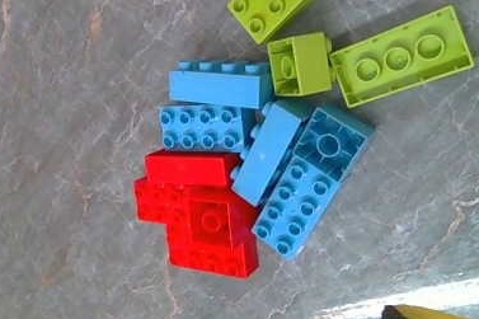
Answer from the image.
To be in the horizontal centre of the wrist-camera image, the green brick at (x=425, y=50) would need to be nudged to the left.
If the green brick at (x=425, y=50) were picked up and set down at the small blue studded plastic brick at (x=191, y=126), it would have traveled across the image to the left.
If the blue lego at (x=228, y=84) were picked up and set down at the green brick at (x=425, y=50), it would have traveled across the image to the right.
